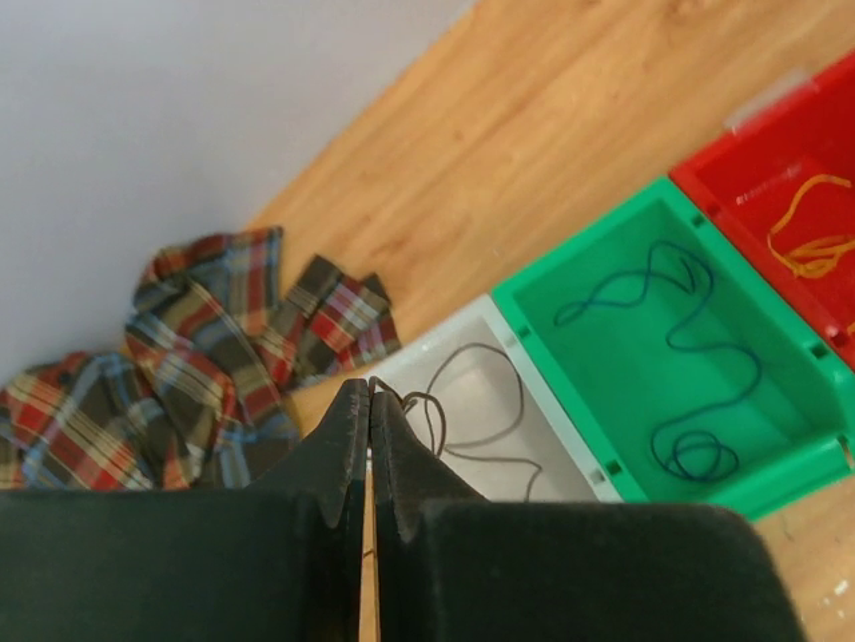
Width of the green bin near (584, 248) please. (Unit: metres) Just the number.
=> 0.120
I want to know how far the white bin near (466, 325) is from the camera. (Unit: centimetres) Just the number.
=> 35.8
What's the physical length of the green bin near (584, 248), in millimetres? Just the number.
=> 181
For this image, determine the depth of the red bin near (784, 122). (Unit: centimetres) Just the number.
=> 31.8
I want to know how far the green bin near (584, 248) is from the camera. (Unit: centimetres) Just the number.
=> 34.1
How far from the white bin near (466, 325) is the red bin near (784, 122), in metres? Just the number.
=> 0.209
